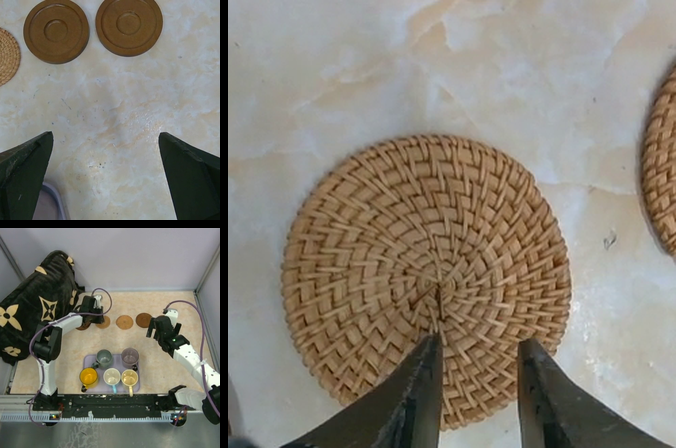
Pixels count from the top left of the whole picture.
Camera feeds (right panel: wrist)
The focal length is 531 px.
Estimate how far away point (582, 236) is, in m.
0.19
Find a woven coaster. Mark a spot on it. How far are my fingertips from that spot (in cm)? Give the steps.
Where the fingertips would meet: pixel (480, 353), depth ≈ 14.9 cm
Woven coaster: pixel (427, 278), depth ≈ 17.5 cm
Ahead = object depth - fingertip depth = 17.5 - 14.9 = 2.6 cm
Right of the fingertips ≈ -1.7 cm
Down from the fingertips ≈ -2.1 cm
Total distance = √(ahead² + right² + down²) = √(2.6² + (-1.7)² + (-2.1)²) = 3.7 cm
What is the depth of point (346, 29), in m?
0.17
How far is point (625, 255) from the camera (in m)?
0.20
